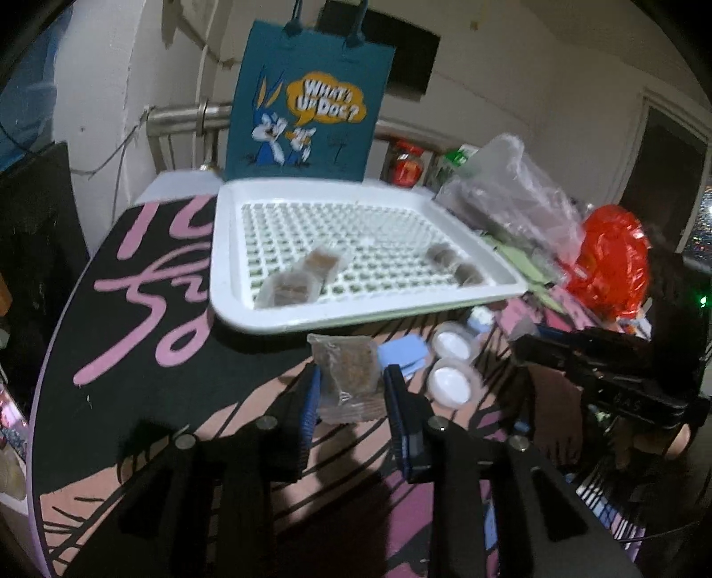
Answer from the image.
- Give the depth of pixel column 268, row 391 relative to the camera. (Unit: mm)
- 155 mm.
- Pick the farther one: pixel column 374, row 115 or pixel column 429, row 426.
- Pixel column 374, row 115.
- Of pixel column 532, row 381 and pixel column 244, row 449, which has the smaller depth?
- Pixel column 244, row 449.
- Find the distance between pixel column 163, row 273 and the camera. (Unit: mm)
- 204 mm.
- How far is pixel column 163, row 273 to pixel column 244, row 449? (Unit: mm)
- 211 mm.
